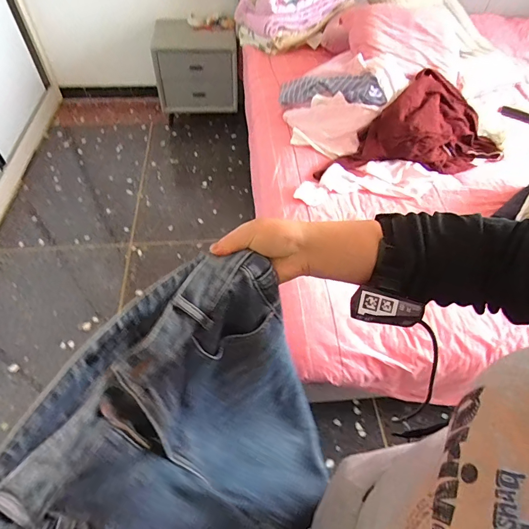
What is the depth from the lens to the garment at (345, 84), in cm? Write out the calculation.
Edges: (280, 92), (383, 90)
Actual size across the line of sight ≈ 36.2 cm
Size in pixels = sqrt((383 - 280)^2 + (92 - 90)^2) = 103 px
Focal length ≈ 370 px
Depth = focal length * actual size / size in pixels = 370 * 36.2 / 103 = 130.0 cm
